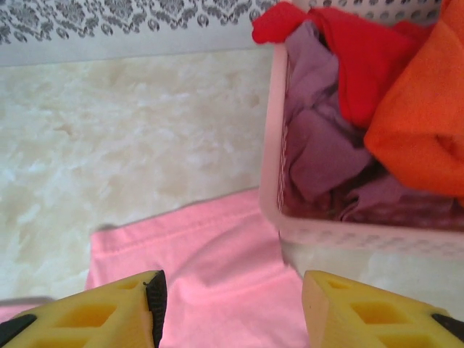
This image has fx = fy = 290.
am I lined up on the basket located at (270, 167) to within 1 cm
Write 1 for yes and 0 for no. 0
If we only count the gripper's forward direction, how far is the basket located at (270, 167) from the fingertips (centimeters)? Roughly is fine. 10
